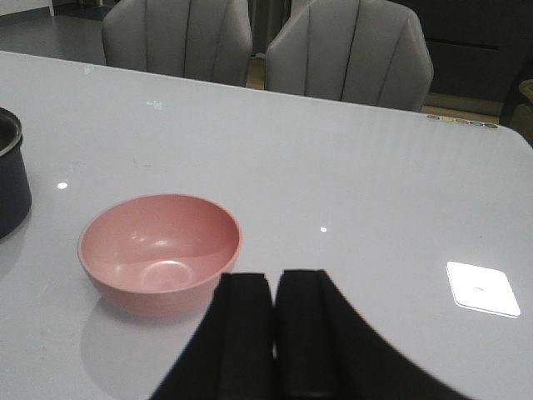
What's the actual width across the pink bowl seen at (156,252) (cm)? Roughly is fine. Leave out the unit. 13
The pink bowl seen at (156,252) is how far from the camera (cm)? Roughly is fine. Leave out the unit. 40
